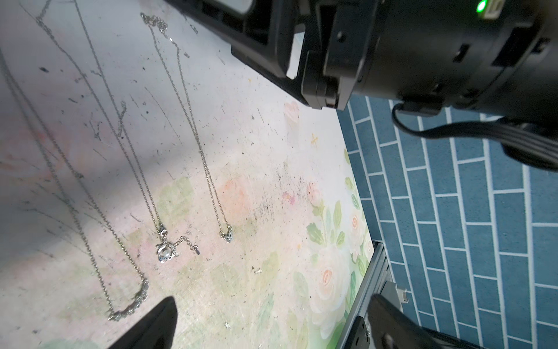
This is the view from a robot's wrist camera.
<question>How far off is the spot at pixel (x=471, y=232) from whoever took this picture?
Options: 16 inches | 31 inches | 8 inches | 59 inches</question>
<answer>16 inches</answer>
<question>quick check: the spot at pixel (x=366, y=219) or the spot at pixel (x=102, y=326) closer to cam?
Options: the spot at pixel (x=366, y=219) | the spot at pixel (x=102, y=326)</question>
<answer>the spot at pixel (x=102, y=326)</answer>
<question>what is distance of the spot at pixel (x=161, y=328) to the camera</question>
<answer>3 inches.</answer>
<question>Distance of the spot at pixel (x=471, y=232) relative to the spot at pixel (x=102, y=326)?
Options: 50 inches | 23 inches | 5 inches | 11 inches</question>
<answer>23 inches</answer>
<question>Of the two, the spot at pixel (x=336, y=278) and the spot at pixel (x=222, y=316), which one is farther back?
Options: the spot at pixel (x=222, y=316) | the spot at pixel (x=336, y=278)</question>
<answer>the spot at pixel (x=336, y=278)</answer>
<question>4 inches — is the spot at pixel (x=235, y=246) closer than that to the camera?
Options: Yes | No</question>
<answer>No</answer>
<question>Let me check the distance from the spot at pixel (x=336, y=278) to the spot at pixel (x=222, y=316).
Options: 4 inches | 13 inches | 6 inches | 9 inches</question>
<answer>9 inches</answer>
